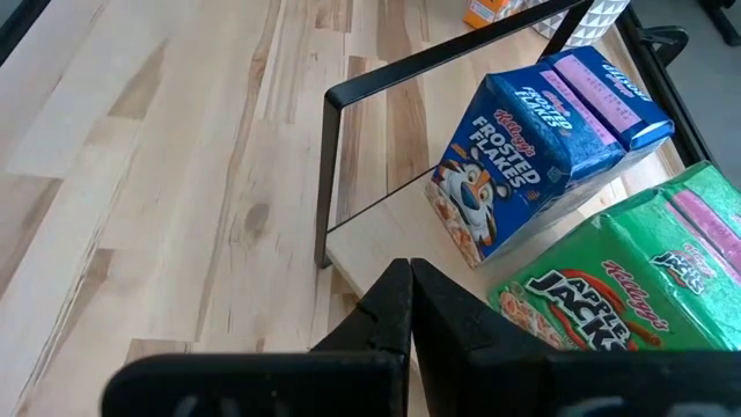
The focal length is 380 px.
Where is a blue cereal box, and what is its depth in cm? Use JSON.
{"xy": [530, 146], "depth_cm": 19.4}
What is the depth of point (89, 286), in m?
0.27
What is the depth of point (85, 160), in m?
0.31
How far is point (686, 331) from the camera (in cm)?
15.2
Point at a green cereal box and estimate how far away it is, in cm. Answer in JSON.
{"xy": [631, 289], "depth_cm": 16.7}
